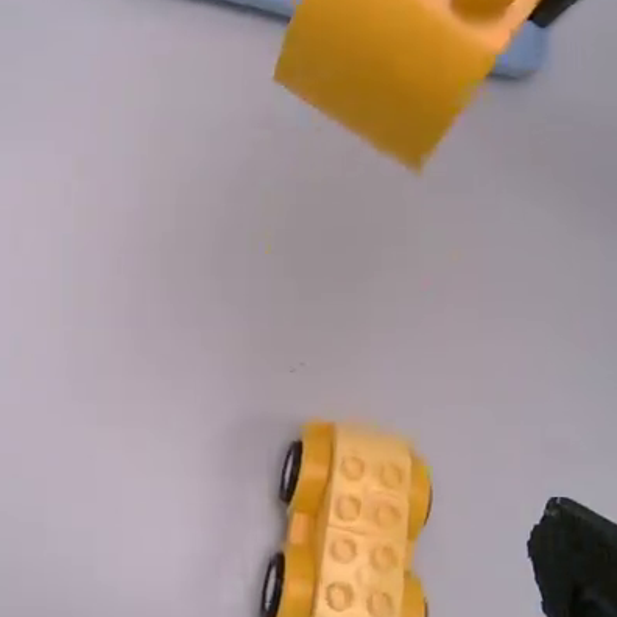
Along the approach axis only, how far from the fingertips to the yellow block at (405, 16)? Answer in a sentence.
The axial distance from the jaws to the yellow block at (405, 16) is 33 millimeters.
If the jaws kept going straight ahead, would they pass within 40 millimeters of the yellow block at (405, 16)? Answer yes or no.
no
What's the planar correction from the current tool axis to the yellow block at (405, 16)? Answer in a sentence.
In the end effector's frame, pointing the fingers straight at the yellow block at (405, 16) calls for a shift of 26 millimeters right and 72 millimeters up.
